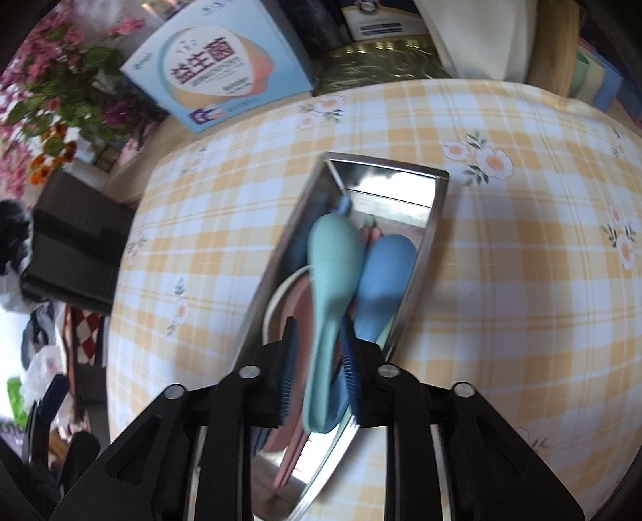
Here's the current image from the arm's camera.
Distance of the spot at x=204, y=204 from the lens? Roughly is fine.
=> approximately 28 cm
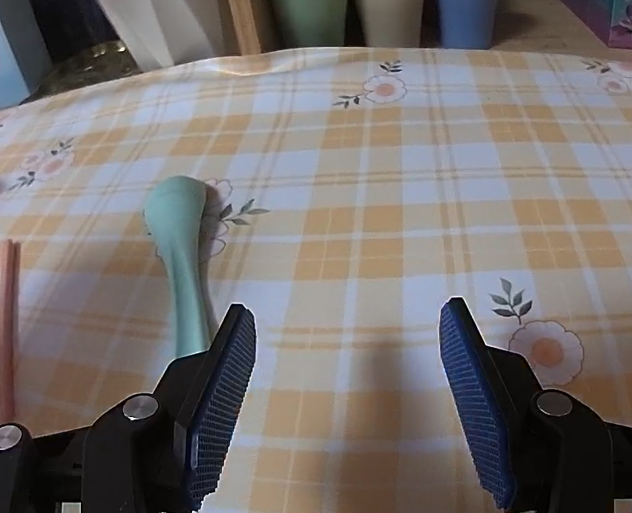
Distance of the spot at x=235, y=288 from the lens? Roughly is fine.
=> approximately 21 cm
